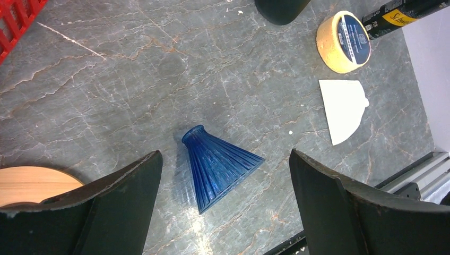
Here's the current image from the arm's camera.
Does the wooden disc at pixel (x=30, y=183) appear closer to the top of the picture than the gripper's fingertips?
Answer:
No.
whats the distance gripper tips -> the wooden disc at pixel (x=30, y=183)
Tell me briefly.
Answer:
Around 6.9 inches, I'd say.
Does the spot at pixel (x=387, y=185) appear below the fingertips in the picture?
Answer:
Yes.
